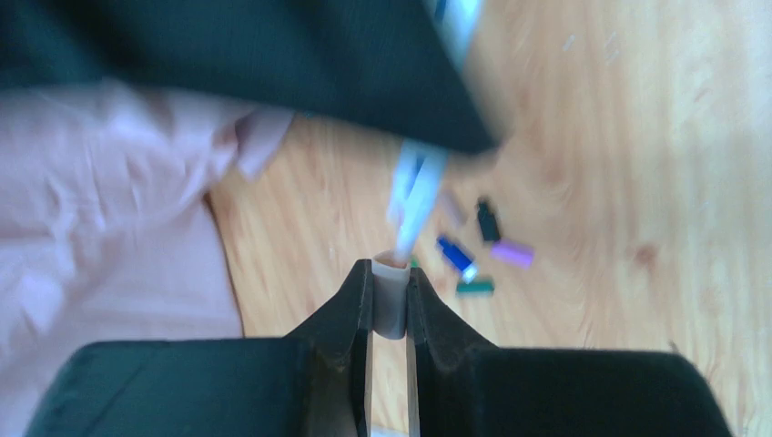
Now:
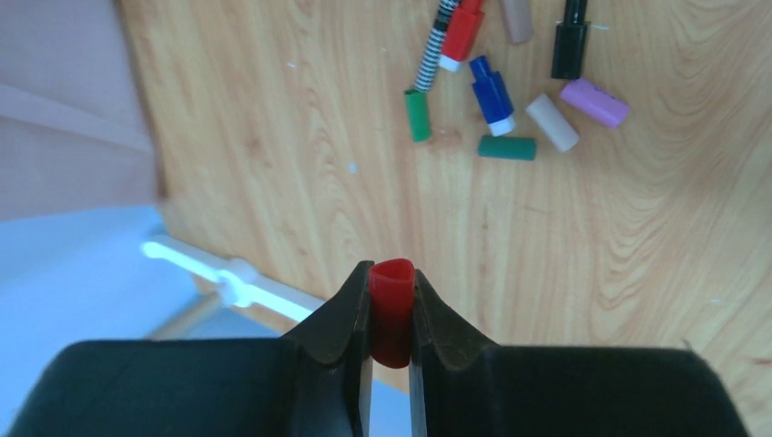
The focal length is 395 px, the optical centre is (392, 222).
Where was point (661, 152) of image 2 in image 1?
[567, 274]
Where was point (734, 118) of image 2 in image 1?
[595, 249]
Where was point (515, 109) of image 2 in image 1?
[473, 261]
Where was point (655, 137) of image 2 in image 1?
[559, 266]
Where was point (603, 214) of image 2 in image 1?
[552, 320]
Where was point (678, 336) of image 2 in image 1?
hidden
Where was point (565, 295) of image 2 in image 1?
hidden
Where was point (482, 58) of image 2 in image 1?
[444, 234]
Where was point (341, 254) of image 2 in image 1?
[387, 383]
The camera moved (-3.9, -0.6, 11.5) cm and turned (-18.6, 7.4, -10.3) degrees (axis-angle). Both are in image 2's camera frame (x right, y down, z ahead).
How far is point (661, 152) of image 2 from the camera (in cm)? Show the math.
Same point in image 1: (567, 274)
Lens distortion: small
Corrected for the turn = (567, 274) rotated by (18.6, -7.4, 10.3) degrees = (509, 171)
Disparity in x = 509 - 661 = -152 px
Pixels from centre = 509 - 392 = 117 px
Depth = (focal length * move right - pixels from centre * move ahead) / disparity = (395 * (-3.9) - 117 * 11.5) / (-152) = (-1540.5 - 1345.5) / (-152) = -2886 / (-152) = 19.0 cm
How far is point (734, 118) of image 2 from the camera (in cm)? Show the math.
Same point in image 1: (595, 249)
Lens distortion: small
Corrected for the turn = (595, 249) rotated by (18.6, -7.4, 10.3) degrees = (541, 152)
Disparity in x = 541 - 734 = -193 px
Pixels from centre = 541 - 392 = 149 px
Depth = (focal length * move right - pixels from centre * move ahead) / disparity = (395 * (-3.9) - 149 * 11.5) / (-193) = (-1540.5 - 1713.5) / (-193) = -3254 / (-193) = 16.9 cm
